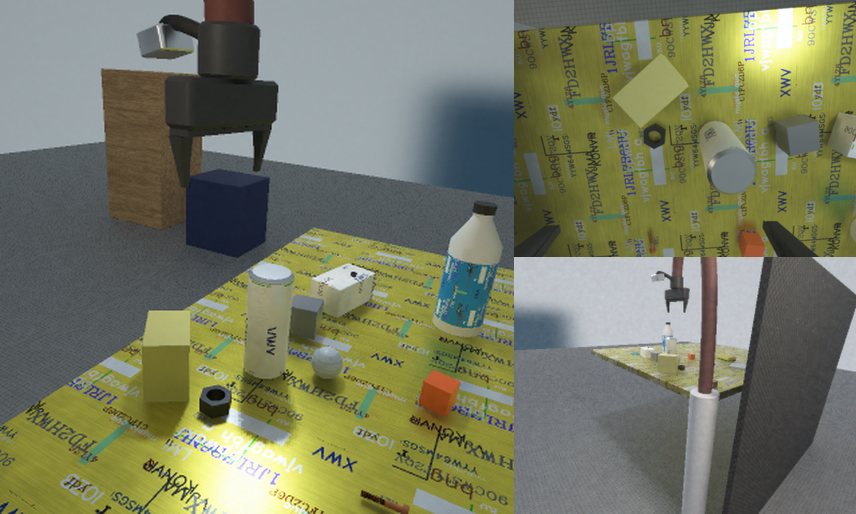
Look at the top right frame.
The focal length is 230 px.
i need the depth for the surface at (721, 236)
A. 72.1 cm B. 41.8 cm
B
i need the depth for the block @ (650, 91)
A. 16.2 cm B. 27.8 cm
B
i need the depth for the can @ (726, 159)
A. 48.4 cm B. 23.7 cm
B
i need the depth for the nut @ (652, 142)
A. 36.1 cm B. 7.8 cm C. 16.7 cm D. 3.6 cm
A
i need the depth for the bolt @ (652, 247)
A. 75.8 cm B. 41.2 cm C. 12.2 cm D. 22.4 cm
B
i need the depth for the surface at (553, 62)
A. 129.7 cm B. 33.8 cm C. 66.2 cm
B
